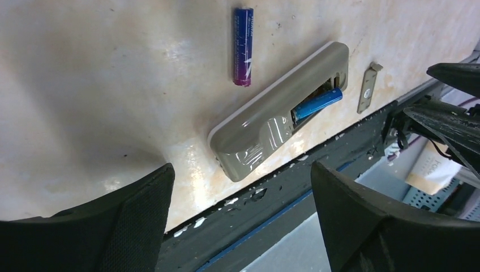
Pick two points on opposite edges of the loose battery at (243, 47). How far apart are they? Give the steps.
Actual size: about 1.0 cm
Opposite edges: (234, 47), (252, 47)
Apparent size = 252 - 234 = 18 px
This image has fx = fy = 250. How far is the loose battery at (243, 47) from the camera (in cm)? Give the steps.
Depth = focal length * actual size / apparent size = 250 * 1.0 / 18 = 13.9 cm
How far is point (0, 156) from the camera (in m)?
0.10
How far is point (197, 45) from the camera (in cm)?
12.9
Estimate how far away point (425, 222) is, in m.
0.06
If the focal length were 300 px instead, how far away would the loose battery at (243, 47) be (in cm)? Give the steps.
Depth = focal length * actual size / apparent size = 300 * 1.0 / 18 = 16.7 cm
